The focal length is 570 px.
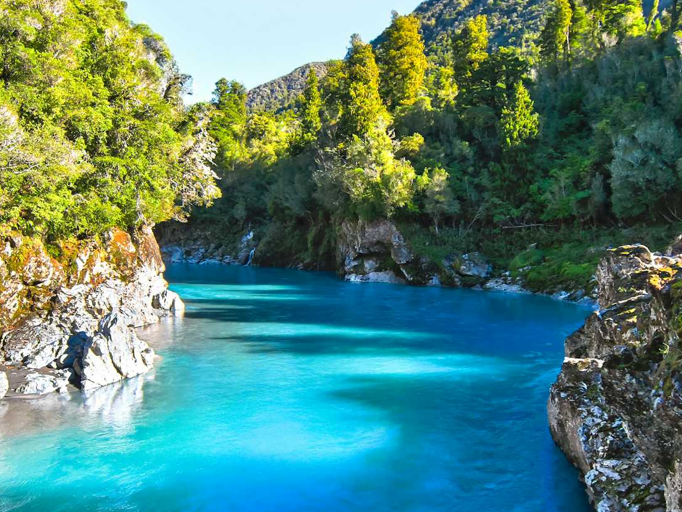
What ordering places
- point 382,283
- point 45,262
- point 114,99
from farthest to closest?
point 382,283 > point 114,99 > point 45,262

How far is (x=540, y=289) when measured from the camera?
1523 inches

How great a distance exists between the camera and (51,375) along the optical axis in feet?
58.8

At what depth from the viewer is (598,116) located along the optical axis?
1881 inches

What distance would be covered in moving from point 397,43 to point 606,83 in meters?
22.1

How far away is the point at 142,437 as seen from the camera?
1415 centimetres

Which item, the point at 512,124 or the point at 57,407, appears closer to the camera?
the point at 57,407

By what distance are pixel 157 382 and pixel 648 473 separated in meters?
14.8

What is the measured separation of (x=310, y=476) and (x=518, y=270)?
32.8 metres

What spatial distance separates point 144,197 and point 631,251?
22360 millimetres

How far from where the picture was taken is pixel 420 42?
6315 centimetres

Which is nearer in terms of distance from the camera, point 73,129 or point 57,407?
point 57,407

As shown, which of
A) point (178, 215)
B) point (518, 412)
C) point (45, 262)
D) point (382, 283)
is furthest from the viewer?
point (382, 283)

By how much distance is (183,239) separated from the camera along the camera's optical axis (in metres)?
73.7

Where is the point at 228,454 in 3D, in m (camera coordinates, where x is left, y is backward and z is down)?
(2.54, -13.19, 4.55)

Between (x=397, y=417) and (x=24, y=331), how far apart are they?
41.0 ft

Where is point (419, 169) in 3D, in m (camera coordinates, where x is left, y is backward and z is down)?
(-7.16, -51.38, -7.80)

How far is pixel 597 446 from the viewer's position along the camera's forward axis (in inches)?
387

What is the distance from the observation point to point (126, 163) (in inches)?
1047

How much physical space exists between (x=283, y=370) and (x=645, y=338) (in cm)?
1331

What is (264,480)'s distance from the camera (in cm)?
1190

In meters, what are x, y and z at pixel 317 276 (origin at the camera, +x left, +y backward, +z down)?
(2.09, -53.39, 1.97)
